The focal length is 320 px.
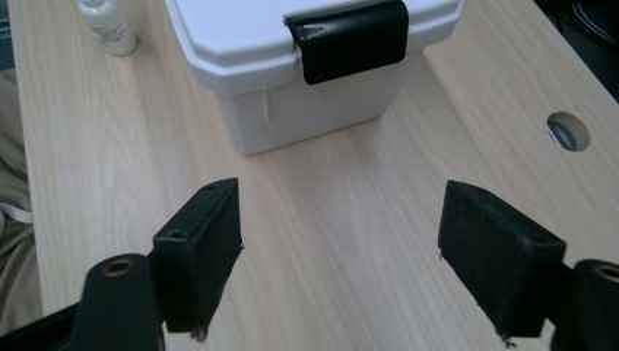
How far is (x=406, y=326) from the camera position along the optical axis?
262 millimetres

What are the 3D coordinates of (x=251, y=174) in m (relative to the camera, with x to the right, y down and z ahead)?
(-0.053, -0.001, 0.294)

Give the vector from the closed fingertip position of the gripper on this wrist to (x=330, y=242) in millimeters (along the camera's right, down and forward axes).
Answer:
(10, 52, 167)

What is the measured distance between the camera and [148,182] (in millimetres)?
281

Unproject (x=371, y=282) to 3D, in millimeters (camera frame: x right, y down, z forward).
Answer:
(53, 92, 271)

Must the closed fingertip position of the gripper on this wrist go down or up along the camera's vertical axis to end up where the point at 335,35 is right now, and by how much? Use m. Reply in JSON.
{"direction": "up", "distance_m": 0.082}

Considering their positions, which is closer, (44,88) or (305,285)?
(305,285)

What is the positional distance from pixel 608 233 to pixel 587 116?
0.14 m

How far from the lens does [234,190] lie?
9.4 centimetres

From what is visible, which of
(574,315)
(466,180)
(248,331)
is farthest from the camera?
(466,180)

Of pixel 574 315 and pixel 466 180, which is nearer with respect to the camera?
pixel 574 315

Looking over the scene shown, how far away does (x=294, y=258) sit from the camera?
0.890 feet

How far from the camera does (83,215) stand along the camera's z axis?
0.27 m

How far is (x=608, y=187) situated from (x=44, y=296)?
1.739 feet

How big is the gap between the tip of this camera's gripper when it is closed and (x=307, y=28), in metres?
0.10

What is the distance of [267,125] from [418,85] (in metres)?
0.19

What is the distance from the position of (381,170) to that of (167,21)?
281 mm

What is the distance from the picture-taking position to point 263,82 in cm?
17.9

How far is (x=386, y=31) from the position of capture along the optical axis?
179 mm

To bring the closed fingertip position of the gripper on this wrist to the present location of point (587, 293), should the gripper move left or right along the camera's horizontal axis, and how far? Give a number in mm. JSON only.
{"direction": "right", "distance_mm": 42}

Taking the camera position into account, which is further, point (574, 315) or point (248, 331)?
point (248, 331)

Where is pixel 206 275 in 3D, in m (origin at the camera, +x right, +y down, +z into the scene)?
(-0.024, 0.023, 0.074)

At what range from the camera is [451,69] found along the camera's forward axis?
0.36m

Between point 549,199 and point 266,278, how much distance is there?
0.29 meters

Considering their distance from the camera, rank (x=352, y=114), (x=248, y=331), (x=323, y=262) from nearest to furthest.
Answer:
1. (x=248, y=331)
2. (x=323, y=262)
3. (x=352, y=114)

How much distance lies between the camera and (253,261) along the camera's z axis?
0.27 meters

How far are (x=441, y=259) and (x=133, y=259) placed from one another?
0.27 m
